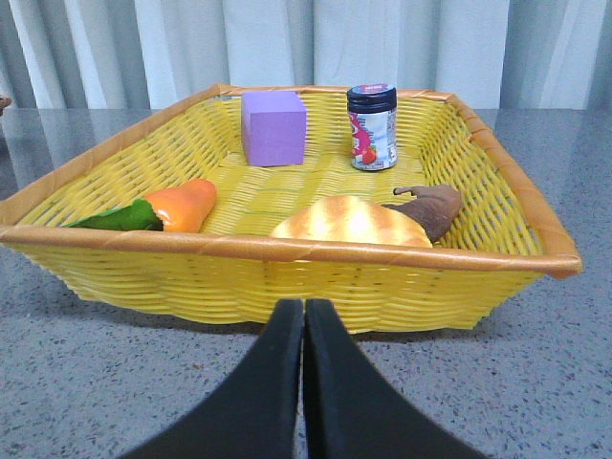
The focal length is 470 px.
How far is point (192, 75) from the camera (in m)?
0.76
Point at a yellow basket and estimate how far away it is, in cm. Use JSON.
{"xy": [226, 273], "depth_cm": 23.0}
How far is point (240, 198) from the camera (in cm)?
42.5
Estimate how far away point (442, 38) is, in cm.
67.8
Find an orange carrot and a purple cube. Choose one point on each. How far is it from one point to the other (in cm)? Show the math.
Orange carrot: at (184, 206), depth ≈ 32.7 cm
Purple cube: at (273, 114), depth ≈ 45.9 cm
Difference in the image plane ≈ 10.7 cm
Depth difference = 45.9 - 32.7 = 13.2 cm
Distance = √(difference in the image plane² + depth difference²) = √(10.7² + 13.2²) = 17.0 cm
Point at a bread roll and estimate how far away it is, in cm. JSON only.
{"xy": [349, 219], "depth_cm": 27.7}
